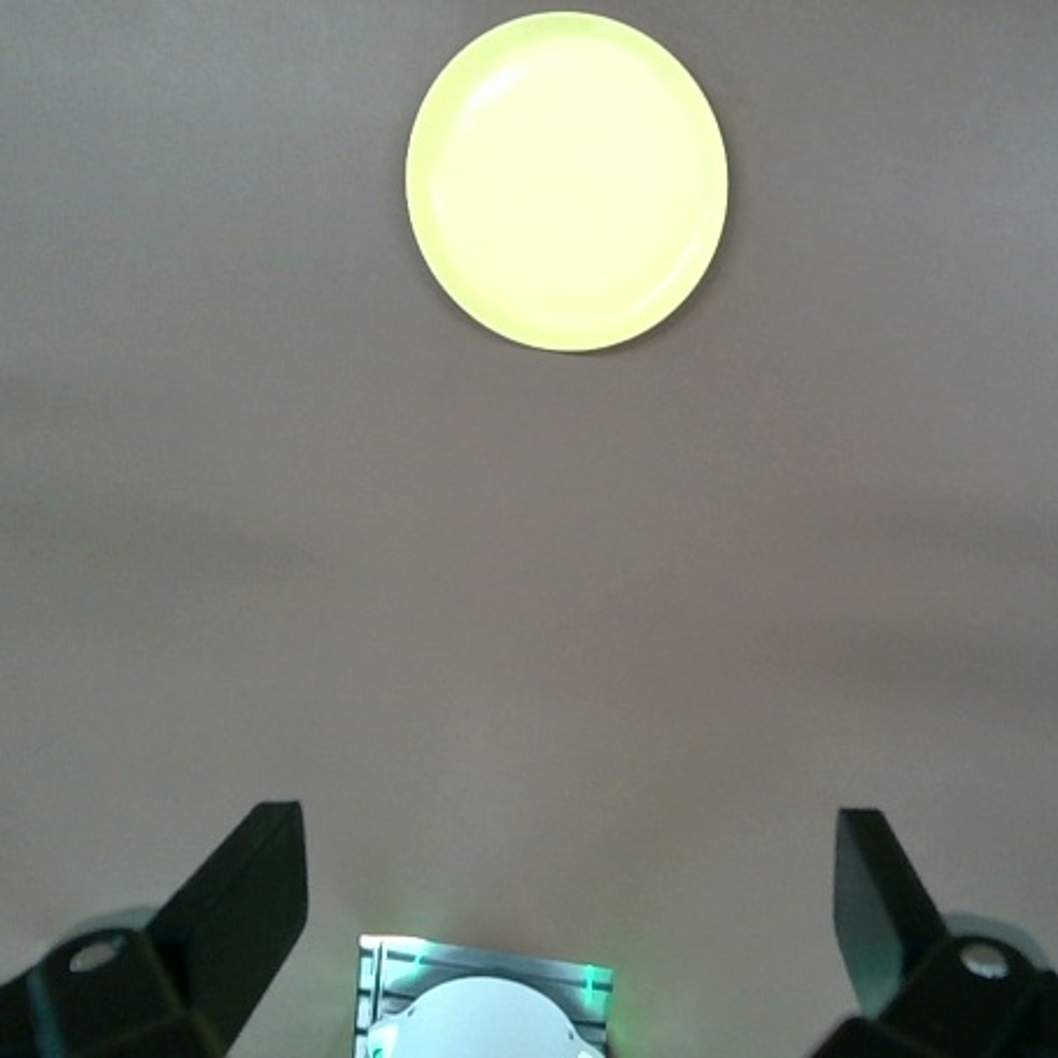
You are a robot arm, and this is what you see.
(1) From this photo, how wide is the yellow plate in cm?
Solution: ~18.4 cm
